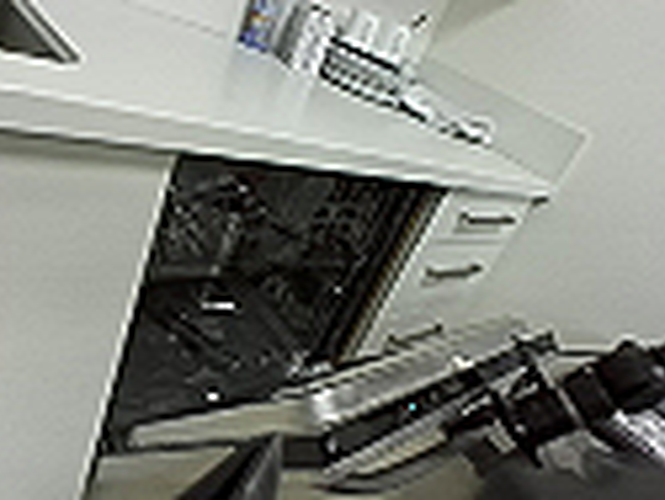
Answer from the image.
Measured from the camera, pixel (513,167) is 1.30 m away.
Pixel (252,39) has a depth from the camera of 1.21 m.
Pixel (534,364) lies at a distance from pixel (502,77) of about 1.10 m.
